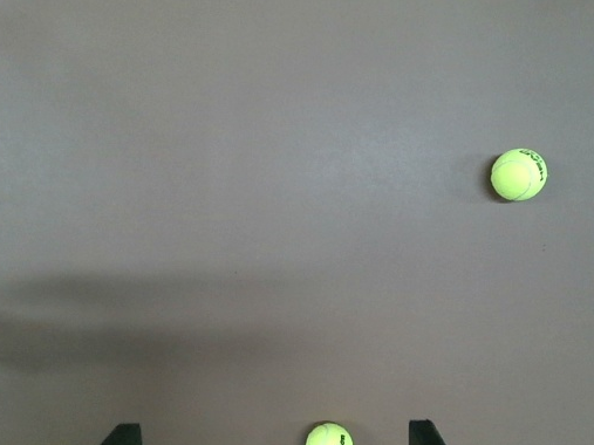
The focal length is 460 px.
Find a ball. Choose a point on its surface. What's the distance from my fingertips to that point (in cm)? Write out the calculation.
Where the fingertips would meet: at (276, 428), depth ~ 16.4 cm
Ball: at (518, 172), depth ~ 56.7 cm
Forward = object depth - fingertip depth = 56.7 - 16.4 = 40.3 cm
Right of the fingertips ~ 27.8 cm
Down from the fingertips ~ -17.3 cm
Total distance = sqrt(forward**2 + right**2 + down**2) = sqrt(40.3**2 + 27.8**2 + (-17.3)**2) = 51.9 cm
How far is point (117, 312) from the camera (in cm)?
65.1
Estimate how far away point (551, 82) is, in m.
0.605
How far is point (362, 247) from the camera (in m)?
0.636
